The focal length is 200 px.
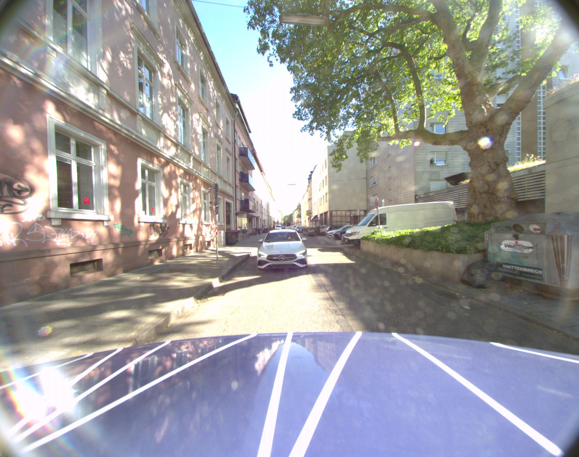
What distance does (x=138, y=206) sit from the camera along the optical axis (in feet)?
21.8

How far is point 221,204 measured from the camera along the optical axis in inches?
599

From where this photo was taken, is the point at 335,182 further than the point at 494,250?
Yes

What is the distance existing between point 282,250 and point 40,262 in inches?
220

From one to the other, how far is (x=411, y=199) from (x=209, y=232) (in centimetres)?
1912

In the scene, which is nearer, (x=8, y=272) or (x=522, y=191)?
(x=8, y=272)

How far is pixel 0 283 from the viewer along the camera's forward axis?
3.40 m

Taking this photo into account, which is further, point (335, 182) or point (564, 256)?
point (335, 182)

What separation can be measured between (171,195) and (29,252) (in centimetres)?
510

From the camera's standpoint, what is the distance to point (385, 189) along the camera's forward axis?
25.8 m

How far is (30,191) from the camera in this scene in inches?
153

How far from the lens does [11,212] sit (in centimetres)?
359

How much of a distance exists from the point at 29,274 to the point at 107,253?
5.33 feet

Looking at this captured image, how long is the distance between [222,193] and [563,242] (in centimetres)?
1572

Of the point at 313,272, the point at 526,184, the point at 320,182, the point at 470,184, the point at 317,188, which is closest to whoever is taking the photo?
the point at 313,272

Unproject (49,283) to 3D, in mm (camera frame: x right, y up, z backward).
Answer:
(-4855, -1064, -4085)

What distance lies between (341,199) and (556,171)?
2282 centimetres

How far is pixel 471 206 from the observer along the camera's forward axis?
8.62 meters

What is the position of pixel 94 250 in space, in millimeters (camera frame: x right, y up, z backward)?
(-4962, -500, -5145)

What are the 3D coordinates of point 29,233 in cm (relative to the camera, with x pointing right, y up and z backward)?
(-494, -6, -384)

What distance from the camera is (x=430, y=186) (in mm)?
19770

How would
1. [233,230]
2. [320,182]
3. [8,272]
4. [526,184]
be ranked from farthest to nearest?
[320,182]
[233,230]
[526,184]
[8,272]

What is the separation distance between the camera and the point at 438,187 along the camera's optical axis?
65.4ft
